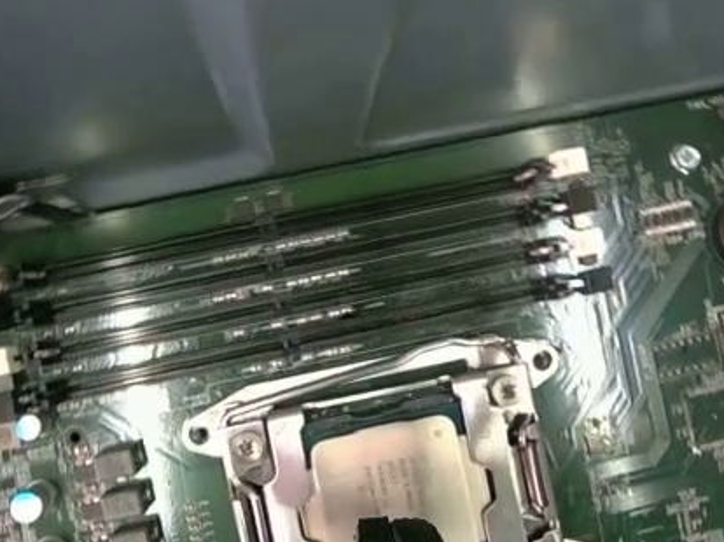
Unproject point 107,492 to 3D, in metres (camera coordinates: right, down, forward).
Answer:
(-0.066, 0.057, 0.176)

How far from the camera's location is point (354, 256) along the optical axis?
0.186 metres

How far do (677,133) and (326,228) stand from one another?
4.03 inches

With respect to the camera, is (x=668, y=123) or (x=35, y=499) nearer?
(x=35, y=499)

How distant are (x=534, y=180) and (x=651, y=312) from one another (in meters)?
0.050

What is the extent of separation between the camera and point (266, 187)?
0.608ft

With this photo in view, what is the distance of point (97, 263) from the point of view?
0.591 ft

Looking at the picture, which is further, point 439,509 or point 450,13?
point 439,509

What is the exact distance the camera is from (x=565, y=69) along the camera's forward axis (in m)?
0.148

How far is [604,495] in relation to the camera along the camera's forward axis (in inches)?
7.46

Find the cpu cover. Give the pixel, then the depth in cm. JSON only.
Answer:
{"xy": [271, 471], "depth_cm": 18.0}

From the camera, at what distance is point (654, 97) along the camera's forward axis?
0.191 metres

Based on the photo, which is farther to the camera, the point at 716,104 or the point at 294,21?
the point at 716,104

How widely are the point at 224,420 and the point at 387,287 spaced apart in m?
0.055

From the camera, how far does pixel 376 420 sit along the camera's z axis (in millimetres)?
179

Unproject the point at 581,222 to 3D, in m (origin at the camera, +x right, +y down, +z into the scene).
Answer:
(0.056, -0.012, 0.179)

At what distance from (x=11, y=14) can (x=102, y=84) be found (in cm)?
2.8

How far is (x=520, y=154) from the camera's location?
0.190 meters
